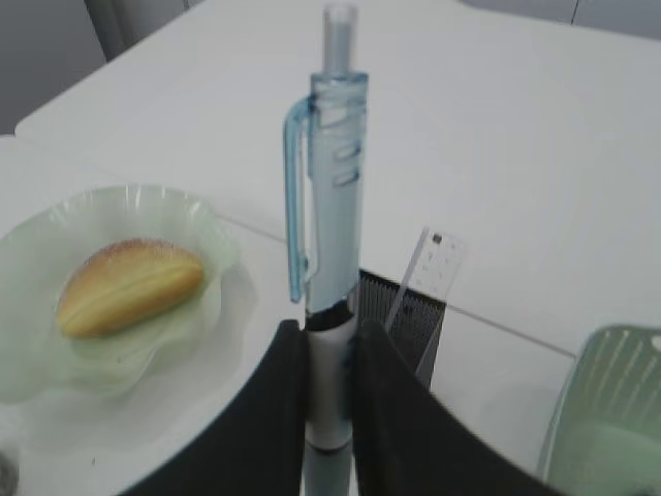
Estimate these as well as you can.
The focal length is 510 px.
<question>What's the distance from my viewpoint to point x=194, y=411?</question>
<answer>39.0 cm</answer>
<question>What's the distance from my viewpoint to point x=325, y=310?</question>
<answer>10.6 cm</answer>
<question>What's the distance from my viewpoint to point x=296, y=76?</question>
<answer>73.5 cm</answer>
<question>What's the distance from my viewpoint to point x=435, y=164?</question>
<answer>58.7 cm</answer>
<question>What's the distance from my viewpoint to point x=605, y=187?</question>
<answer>54.7 cm</answer>
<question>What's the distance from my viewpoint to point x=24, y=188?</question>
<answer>58.8 cm</answer>
